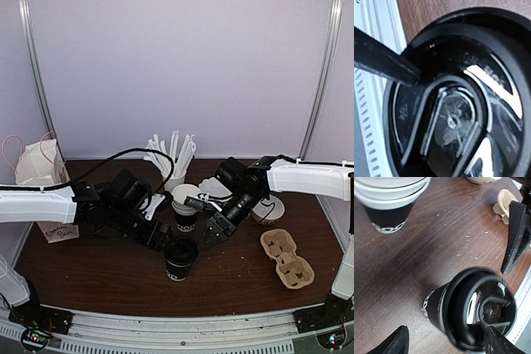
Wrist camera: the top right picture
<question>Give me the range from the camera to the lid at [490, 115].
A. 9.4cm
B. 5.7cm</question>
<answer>A.</answer>
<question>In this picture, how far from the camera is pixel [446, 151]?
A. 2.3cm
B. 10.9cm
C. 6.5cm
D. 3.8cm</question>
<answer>B.</answer>
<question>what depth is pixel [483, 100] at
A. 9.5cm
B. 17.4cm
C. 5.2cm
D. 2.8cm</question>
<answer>A.</answer>
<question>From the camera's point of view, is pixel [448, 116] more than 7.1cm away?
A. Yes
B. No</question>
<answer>A.</answer>
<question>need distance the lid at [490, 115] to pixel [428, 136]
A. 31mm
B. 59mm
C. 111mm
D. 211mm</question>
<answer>A.</answer>
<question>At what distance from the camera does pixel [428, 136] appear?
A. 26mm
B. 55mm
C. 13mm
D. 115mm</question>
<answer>D.</answer>
